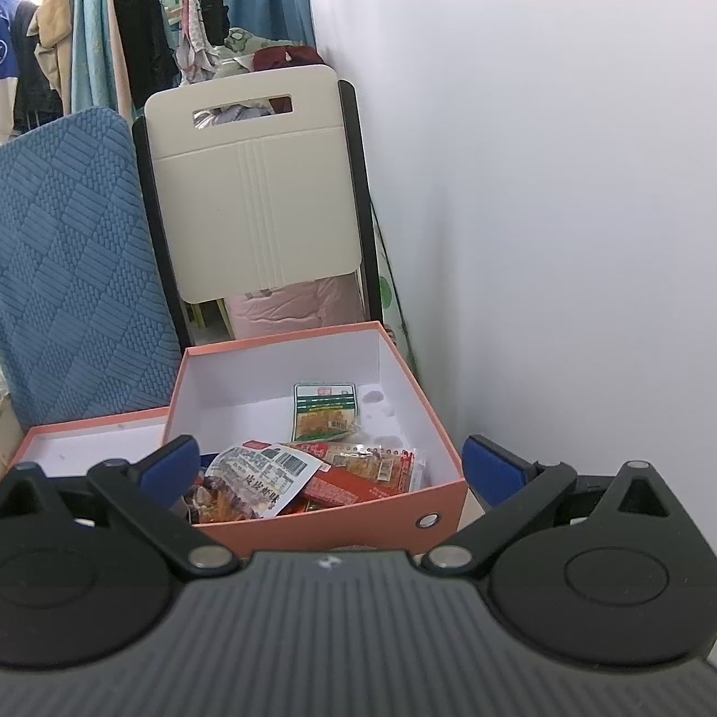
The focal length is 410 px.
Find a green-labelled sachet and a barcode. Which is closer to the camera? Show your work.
Green-labelled sachet: at (325, 411), depth: about 56.8 cm
Barcode: at (290, 463), depth: about 42.4 cm
Depths: 42.4 < 56.8
Closer to the camera: barcode
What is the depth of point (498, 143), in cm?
48.3
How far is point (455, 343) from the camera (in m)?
0.816
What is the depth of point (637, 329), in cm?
33.7
